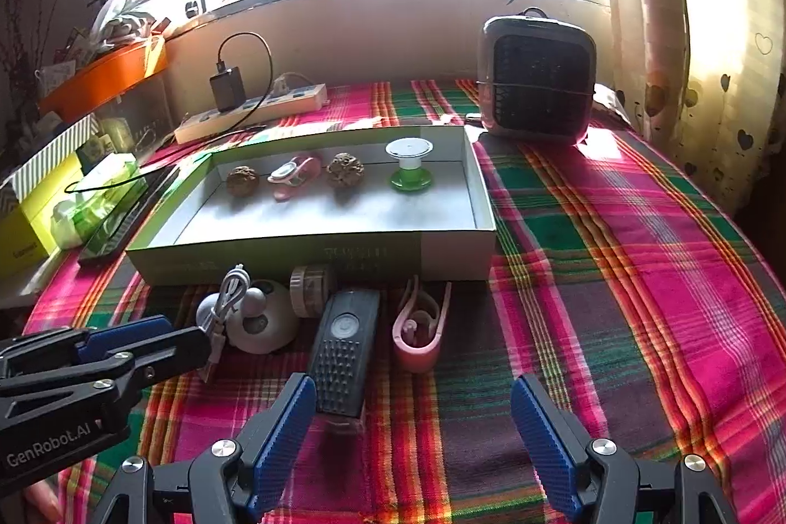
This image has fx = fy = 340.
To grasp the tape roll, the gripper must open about 2.1 cm.
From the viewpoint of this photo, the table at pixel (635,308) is 16.9 cm away.
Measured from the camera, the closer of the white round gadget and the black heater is the white round gadget.
